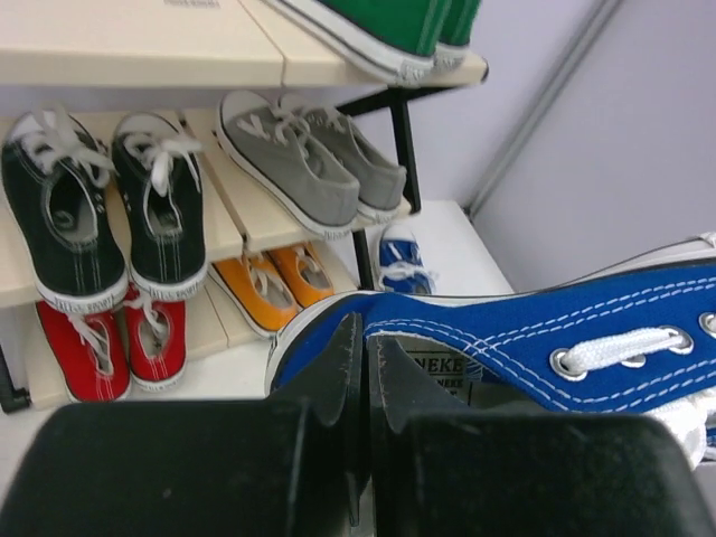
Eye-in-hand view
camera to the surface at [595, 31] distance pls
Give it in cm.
That's 76.6 centimetres.
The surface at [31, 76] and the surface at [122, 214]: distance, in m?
approx 0.180 metres
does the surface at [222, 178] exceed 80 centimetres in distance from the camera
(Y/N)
N
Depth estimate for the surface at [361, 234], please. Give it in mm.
I'd estimate 740 millimetres.
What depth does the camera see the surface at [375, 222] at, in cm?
The camera is 53.5 centimetres from the surface at [375, 222].
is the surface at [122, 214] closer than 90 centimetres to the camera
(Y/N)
Y
